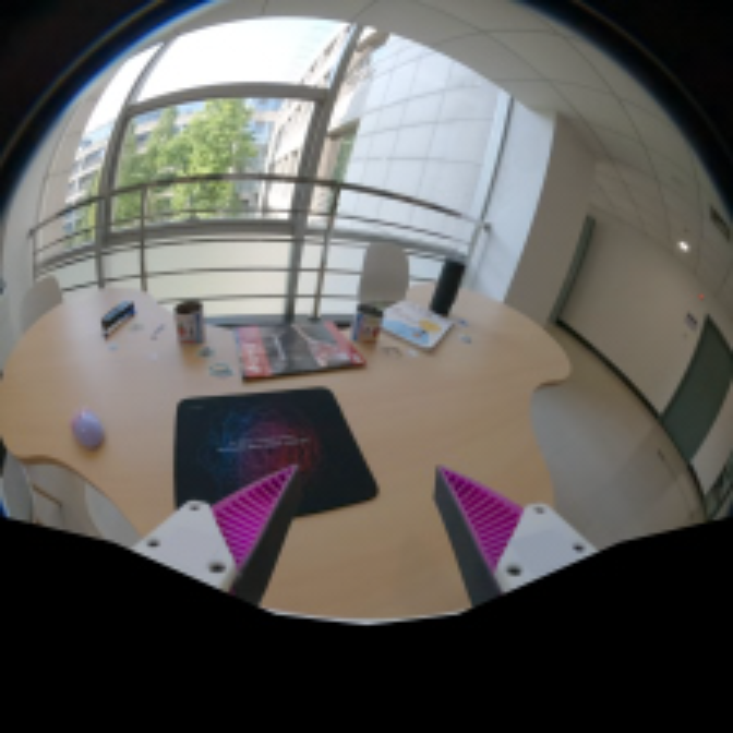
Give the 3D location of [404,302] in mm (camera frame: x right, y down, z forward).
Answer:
(134, -227, 1013)

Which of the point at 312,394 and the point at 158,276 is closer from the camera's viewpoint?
the point at 312,394

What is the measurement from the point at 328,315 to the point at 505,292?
1.457 metres

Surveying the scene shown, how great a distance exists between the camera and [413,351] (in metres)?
0.754

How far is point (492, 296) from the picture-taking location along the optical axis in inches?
87.48

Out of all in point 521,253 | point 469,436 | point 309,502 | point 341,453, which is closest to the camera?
point 309,502

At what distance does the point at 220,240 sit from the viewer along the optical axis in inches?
60.38

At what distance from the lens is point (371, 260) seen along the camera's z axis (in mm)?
1600

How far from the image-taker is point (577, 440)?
1856 mm

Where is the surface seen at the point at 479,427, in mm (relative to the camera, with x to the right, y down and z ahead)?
(234, 128, 556)

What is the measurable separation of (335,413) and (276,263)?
164.0cm

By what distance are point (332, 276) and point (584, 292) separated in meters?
4.415

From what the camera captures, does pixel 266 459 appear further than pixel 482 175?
No

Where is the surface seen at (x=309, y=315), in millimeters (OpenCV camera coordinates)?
(-440, -379, 2131)

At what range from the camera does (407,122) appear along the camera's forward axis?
5.170ft

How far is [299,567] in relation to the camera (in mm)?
272

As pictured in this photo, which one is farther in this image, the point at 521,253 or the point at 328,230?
the point at 521,253

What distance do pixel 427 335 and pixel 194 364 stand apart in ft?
2.057

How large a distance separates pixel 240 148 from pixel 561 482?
299.0 cm

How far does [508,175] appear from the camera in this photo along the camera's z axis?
72.34 inches

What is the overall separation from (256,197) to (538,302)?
8.465 ft

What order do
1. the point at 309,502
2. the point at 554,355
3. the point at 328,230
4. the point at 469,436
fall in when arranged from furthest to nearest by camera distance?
the point at 328,230, the point at 554,355, the point at 469,436, the point at 309,502

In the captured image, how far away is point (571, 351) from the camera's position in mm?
3514
